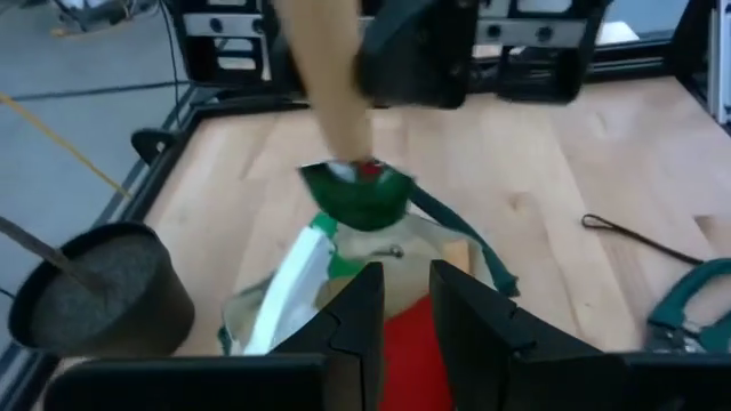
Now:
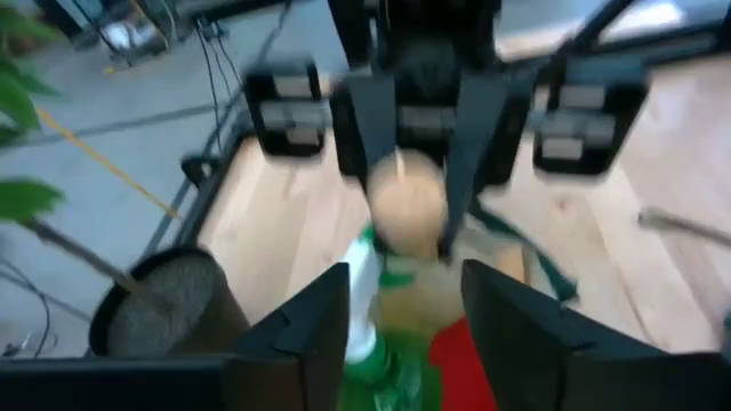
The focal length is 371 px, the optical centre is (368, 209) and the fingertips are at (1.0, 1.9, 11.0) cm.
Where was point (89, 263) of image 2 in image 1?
[15, 237]
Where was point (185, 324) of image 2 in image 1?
[123, 305]
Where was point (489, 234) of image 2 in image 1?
[438, 225]
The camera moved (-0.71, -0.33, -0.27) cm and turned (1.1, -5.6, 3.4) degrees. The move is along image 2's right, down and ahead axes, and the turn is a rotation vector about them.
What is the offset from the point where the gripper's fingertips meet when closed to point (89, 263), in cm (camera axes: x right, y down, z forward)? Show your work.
Same point in image 1: (15, 237)
Lens distortion: small
Without the rotation = (15, 237) rotated by (-1.1, 5.6, -3.4) degrees = (80, 260)
Shift in x = 80 − 89 = -9 px, too small to triangulate
Depth ≈ 27.0 cm
Right of the camera ≈ -20.6 cm
Down from the camera ≈ 3.9 cm
Offset = (right, down, depth) − fingertips = (-20.6, 3.9, 27.0) − (1.0, 1.9, 11.0) = (-21.6, 2.0, 16.0) cm
Between the fingers? no
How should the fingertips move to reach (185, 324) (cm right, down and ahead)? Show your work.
Same point in image 1: (123, 305)
Lens distortion: small
Without the rotation = (123, 305) rotated by (-1.1, 5.6, -3.4) degrees = (177, 320)
Shift in x = 177 − 185 = -8 px, too small to triangulate
Depth ≈ 30.7 cm
Right of the camera ≈ -15.3 cm
Down from the camera ≈ 9.6 cm
Offset = (right, down, depth) − fingertips = (-15.3, 9.6, 30.7) − (1.0, 1.9, 11.0) = (-16.3, 7.7, 19.7) cm
Between the fingers? no
